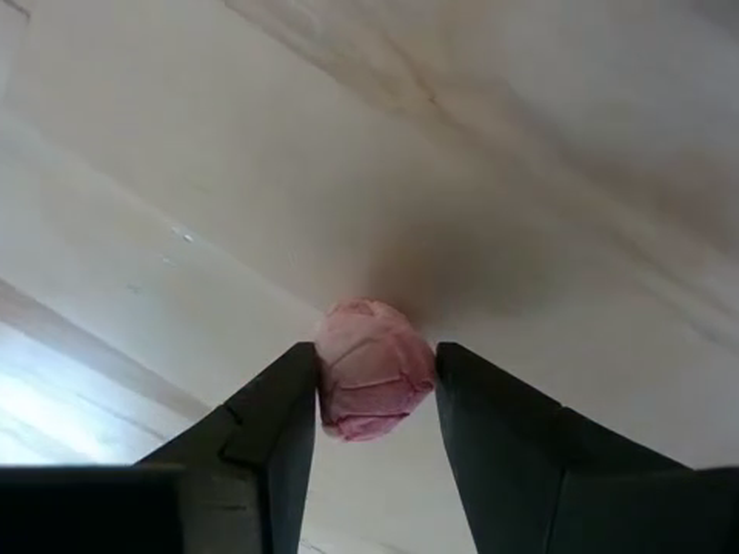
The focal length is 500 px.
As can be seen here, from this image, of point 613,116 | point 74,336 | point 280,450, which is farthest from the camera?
point 74,336

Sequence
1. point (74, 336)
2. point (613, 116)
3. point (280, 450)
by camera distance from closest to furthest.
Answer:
point (280, 450) → point (613, 116) → point (74, 336)

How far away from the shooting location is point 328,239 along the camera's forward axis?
0.386 ft

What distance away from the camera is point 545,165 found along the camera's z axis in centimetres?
10.6

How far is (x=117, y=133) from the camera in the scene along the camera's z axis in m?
0.11

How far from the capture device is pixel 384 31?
0.10m

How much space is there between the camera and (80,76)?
10.7 centimetres

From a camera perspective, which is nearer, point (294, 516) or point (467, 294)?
point (294, 516)

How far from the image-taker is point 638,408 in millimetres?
128

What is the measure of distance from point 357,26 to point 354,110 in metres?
0.02

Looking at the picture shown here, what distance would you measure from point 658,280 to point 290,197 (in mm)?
84

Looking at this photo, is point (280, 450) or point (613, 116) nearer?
point (280, 450)

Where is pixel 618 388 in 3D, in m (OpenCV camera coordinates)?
(0.061, 0.028, 0.126)

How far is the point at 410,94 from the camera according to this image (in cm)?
10.3

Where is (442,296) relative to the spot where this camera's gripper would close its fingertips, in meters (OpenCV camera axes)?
(0.014, -0.016, 0.011)

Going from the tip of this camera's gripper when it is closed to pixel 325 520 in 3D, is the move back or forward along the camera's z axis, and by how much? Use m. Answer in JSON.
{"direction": "forward", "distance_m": 0.047}

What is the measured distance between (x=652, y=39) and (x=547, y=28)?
0.062 ft

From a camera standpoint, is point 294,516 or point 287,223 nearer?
point 294,516

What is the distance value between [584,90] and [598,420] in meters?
0.08

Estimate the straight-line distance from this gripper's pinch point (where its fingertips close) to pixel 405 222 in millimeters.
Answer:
33

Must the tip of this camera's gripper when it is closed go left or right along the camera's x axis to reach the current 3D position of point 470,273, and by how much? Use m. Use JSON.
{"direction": "right", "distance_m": 0.020}

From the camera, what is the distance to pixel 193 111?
108 millimetres

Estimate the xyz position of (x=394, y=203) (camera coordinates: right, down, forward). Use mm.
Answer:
(5, -16, 113)

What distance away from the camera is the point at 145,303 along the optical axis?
13.0 centimetres

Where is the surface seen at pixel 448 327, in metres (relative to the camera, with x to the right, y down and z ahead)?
(0.019, 0.012, 0.124)
